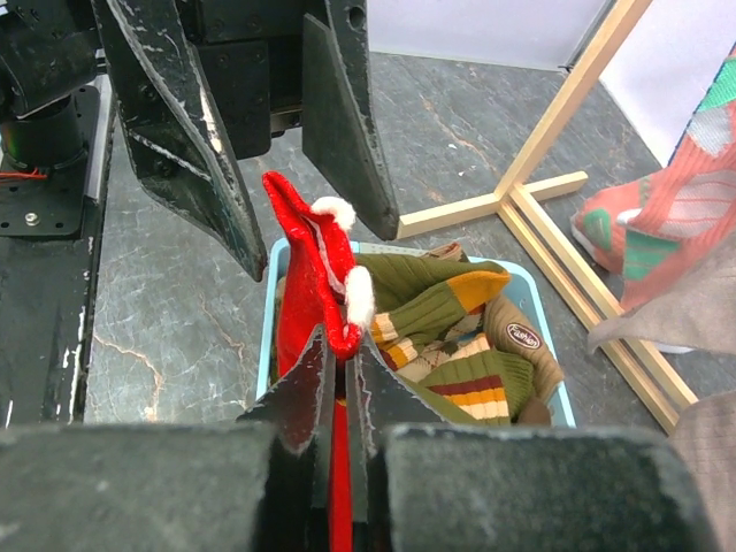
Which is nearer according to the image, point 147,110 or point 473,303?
point 147,110

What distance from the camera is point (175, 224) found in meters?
0.447

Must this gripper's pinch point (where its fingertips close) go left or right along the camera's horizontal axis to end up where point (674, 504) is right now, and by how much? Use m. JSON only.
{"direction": "right", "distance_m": 0.027}

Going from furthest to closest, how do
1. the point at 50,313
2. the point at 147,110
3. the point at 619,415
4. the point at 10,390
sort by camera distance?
the point at 619,415, the point at 50,313, the point at 10,390, the point at 147,110

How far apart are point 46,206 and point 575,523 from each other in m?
0.483

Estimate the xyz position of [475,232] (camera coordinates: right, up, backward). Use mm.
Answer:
(115, 46, -538)

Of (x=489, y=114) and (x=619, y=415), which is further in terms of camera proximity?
(x=489, y=114)

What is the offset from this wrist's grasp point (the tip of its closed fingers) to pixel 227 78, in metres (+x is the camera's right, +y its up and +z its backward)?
(-0.045, 0.091, -0.034)

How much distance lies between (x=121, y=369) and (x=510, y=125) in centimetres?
55.5

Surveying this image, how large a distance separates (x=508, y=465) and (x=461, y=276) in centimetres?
33.4

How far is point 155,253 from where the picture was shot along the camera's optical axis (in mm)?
425

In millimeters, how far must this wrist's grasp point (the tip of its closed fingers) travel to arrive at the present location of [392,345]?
229

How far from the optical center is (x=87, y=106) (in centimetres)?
49.1

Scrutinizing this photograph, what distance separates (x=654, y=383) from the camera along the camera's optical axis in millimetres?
461

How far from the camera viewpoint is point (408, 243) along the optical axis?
19.83 inches

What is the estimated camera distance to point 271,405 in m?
0.085

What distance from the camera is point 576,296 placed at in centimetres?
50.0

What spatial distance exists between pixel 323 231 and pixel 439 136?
1.691ft

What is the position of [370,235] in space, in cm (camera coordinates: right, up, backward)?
(0.2, 4.1, -49.7)

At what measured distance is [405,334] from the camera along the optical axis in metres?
0.367

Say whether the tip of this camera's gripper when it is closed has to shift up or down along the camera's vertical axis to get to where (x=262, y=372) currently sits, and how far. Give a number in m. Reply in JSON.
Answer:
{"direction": "down", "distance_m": 0.042}

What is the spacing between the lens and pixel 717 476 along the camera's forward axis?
264mm

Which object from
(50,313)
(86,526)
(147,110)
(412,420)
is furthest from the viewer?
(50,313)

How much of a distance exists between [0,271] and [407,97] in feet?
1.617

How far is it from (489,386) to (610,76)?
27.81 inches

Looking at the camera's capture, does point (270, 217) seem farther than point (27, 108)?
Yes

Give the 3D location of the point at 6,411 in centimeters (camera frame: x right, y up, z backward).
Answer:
(-24.6, -9.2, -32.5)
